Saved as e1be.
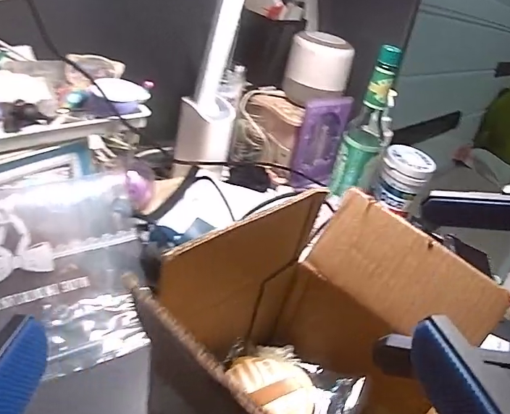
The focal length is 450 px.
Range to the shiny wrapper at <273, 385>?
Roughly 11.6 inches.
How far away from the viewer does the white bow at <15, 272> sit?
Roughly 13.1 inches.
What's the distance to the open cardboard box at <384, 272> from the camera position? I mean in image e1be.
Roughly 12.2 inches.
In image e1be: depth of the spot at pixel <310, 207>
Roughly 12.0 inches.
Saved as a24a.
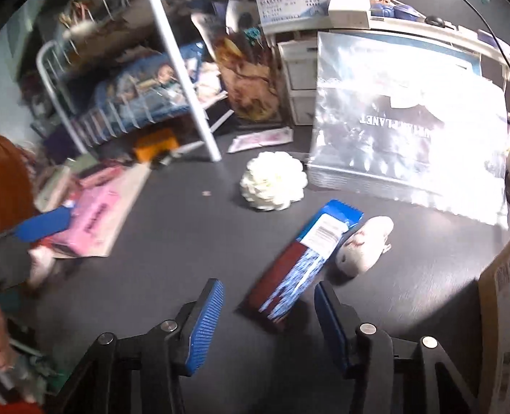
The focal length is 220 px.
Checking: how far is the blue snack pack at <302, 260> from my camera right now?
Roughly 5.5 inches.
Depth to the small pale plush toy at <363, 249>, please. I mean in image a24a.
Roughly 4.7 inches.
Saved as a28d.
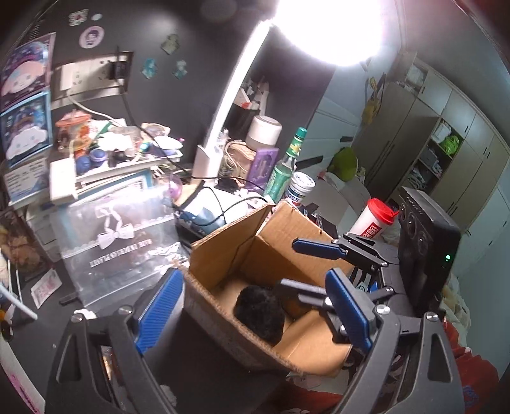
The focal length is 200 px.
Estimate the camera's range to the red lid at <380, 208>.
Roughly 16.6 inches.
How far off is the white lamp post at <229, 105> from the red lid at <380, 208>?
Roughly 17.0 inches.
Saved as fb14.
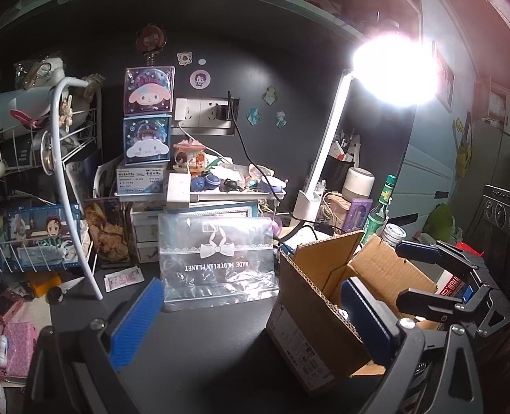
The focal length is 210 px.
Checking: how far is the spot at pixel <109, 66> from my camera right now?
Roughly 12.6 inches.
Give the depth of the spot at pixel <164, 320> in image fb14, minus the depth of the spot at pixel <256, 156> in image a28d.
-8.9 inches.
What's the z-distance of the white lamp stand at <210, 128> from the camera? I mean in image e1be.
Roughly 19.2 inches.
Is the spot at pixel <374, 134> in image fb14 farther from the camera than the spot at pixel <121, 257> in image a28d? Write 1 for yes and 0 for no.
1
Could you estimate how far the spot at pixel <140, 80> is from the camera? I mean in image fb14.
Roughly 10.8 inches.
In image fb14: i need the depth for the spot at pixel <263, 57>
Roughly 18.1 inches.
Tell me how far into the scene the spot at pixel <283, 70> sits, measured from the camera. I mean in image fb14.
Roughly 19.5 inches.
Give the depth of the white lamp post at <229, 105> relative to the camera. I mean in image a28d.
Roughly 14.0 inches.
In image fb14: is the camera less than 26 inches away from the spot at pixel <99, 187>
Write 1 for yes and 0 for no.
1
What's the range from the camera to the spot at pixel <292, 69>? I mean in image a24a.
Roughly 9.6 inches.
